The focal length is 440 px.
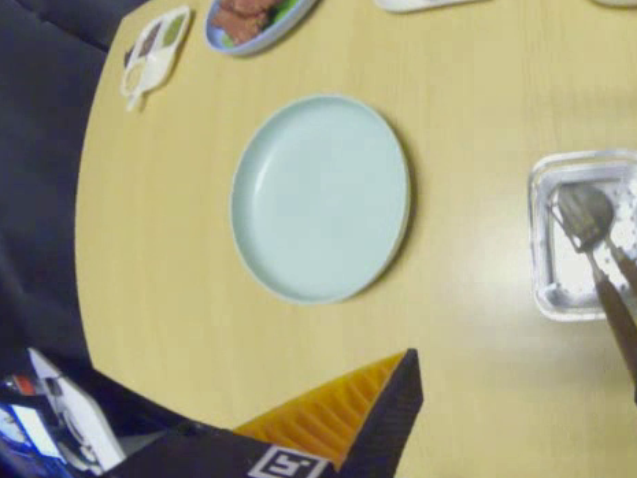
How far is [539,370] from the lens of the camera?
11.50 inches

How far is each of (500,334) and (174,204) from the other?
43.5 cm

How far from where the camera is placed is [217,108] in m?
0.537

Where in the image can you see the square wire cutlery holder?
(597, 232)

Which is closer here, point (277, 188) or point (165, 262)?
point (277, 188)

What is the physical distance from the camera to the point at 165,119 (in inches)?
23.98

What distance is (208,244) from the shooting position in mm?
516

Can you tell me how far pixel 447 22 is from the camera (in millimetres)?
354

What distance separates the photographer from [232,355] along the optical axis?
1.613 feet

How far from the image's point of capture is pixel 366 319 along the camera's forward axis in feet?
1.253

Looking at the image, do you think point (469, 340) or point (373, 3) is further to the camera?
point (373, 3)

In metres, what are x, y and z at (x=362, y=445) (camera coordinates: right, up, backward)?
(0.004, -0.057, -0.098)

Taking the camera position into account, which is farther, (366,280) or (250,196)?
(250,196)

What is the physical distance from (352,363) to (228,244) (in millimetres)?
202

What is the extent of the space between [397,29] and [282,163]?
191 mm

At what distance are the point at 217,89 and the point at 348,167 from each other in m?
0.267

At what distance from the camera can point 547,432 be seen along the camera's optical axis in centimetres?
28.5

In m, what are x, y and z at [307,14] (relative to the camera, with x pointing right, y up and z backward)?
(-0.039, 0.294, -0.470)
